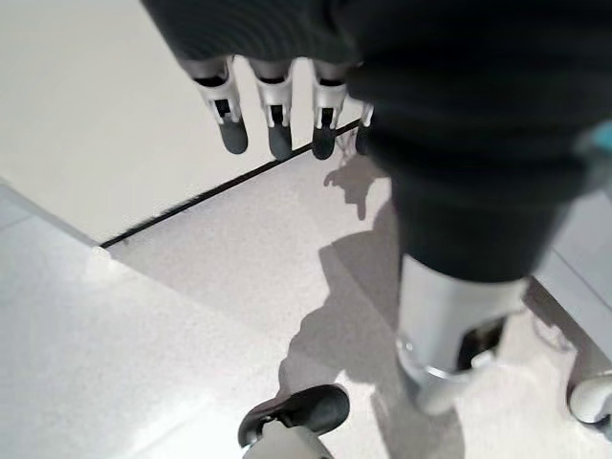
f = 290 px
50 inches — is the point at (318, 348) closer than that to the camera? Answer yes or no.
Yes

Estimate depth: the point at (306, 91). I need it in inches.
22.0 inches

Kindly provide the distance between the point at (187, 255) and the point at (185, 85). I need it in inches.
12.4 inches

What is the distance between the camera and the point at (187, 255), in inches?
24.0 inches

